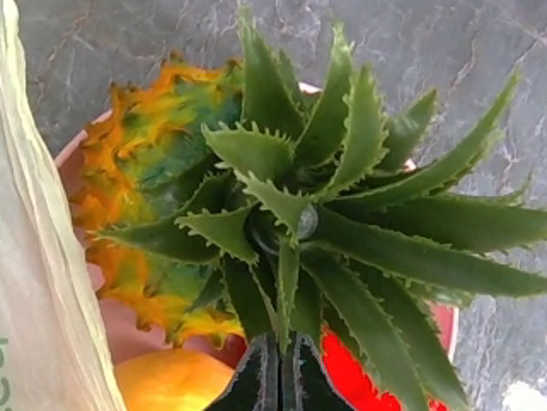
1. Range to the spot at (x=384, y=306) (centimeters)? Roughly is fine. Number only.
15
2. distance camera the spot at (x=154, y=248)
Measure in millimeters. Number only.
156
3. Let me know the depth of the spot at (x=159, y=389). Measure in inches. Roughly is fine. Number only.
9
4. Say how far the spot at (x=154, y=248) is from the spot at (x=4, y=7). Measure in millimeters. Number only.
92
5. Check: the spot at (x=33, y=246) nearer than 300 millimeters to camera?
Yes
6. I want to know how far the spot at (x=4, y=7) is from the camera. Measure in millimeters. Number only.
197
